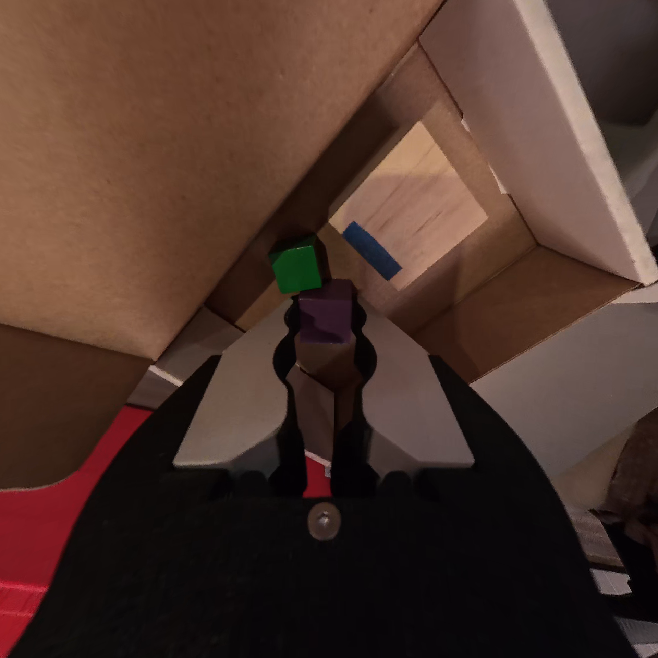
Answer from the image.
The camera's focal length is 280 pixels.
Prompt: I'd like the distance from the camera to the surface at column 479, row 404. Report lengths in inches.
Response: 3.1 in

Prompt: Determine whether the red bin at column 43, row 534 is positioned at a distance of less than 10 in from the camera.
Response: yes

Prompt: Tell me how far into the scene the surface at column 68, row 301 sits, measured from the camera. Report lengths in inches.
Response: 3.3 in

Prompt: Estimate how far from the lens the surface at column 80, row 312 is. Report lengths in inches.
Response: 3.4 in

